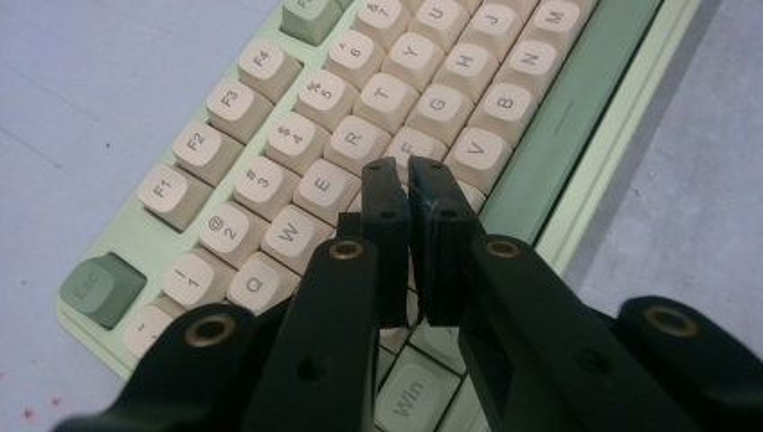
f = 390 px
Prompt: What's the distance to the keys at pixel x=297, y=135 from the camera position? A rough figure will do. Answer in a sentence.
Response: In this image, the depth of the keys at pixel x=297, y=135 is roughly 13cm.

